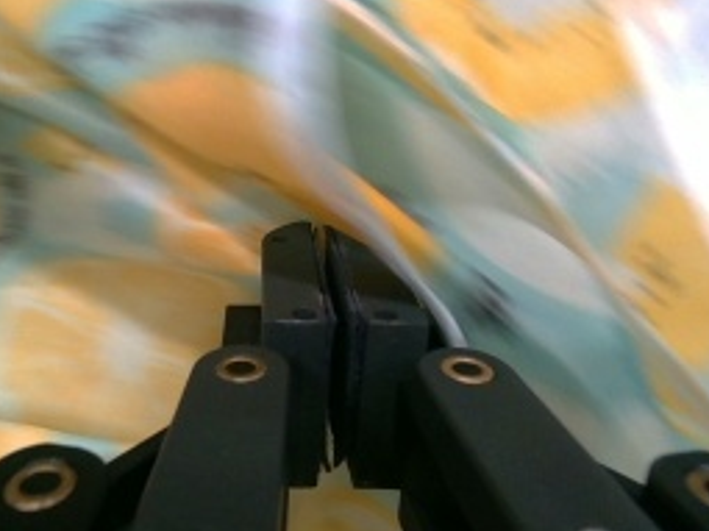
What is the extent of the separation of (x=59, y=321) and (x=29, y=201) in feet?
0.08

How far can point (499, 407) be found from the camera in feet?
0.23

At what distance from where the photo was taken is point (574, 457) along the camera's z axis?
0.204ft

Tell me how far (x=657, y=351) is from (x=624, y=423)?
1.6 centimetres

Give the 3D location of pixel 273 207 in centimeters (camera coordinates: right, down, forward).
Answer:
(-1.6, -1.1, 11.4)

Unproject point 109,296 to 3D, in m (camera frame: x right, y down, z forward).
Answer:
(-0.048, 0.006, 0.113)

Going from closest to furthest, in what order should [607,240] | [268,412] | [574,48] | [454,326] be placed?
1. [268,412]
2. [454,326]
3. [607,240]
4. [574,48]

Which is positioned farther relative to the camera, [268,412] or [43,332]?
[43,332]

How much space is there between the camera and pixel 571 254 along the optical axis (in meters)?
0.12

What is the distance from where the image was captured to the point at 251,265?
116 millimetres

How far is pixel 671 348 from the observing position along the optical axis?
12.0 centimetres

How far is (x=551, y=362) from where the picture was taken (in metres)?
0.11

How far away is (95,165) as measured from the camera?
0.11m

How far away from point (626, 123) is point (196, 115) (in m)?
0.10

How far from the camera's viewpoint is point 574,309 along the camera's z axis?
11.1 centimetres

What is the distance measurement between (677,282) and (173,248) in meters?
0.10

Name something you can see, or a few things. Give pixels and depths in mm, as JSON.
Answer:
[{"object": "cloth", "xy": [234, 129], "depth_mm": 108}]

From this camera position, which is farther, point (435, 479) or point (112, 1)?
point (112, 1)
